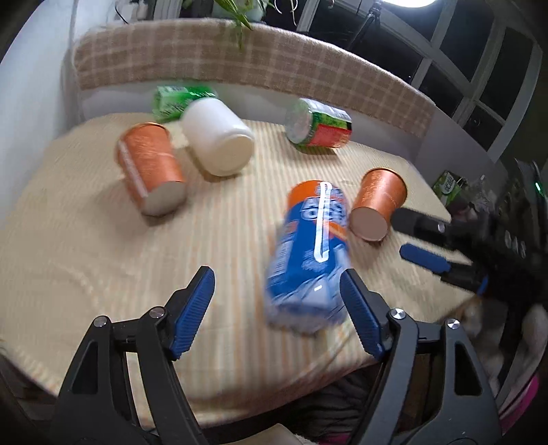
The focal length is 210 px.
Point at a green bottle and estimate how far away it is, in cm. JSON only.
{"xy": [178, 99], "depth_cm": 28.6}
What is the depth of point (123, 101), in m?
0.305
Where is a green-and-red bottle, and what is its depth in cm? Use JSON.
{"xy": [319, 127], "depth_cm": 29.9}
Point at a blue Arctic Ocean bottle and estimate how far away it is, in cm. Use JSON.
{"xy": [308, 246], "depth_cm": 14.1}
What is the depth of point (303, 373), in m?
0.132
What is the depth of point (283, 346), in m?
0.144
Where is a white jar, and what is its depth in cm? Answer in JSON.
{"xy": [219, 140], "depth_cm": 20.3}
